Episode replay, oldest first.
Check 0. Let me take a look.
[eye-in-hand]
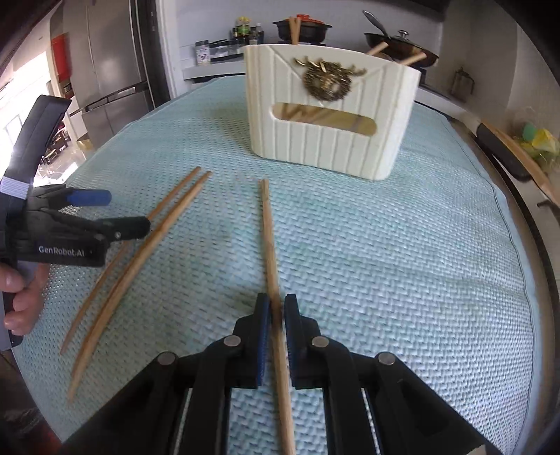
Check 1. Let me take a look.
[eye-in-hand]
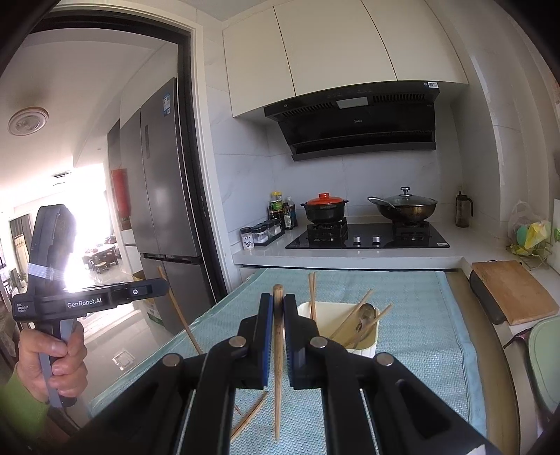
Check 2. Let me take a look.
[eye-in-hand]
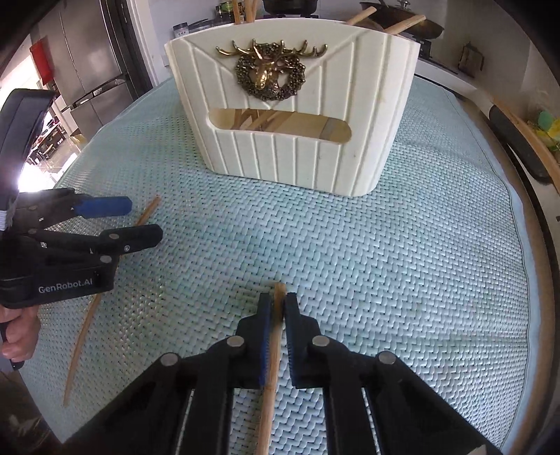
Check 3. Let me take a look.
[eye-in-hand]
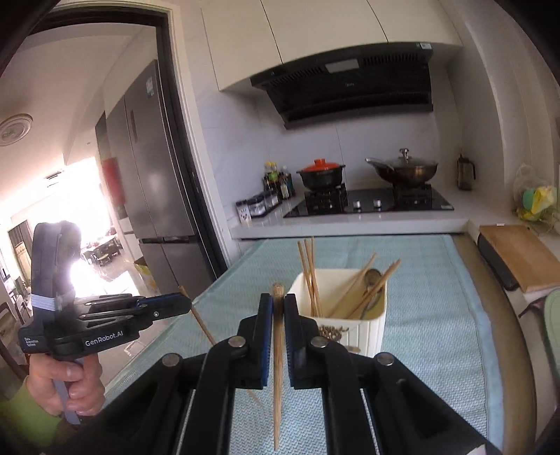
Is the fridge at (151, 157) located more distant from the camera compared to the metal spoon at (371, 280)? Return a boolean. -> True
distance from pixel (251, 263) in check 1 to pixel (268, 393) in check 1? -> Best guess: 70 centimetres.
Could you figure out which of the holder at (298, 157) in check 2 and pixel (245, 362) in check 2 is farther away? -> The holder at (298, 157) in check 2 is further.
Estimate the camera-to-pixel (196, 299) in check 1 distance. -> Roughly 123 centimetres from the viewpoint.
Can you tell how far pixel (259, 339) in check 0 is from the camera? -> It's about 8 centimetres away.
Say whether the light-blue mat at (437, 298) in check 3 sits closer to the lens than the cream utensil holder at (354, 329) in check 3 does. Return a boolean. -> False
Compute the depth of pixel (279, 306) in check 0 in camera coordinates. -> Depth: 12 centimetres.
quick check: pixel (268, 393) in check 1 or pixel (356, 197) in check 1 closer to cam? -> Should be pixel (268, 393) in check 1.
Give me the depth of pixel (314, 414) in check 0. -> Around 9 centimetres.
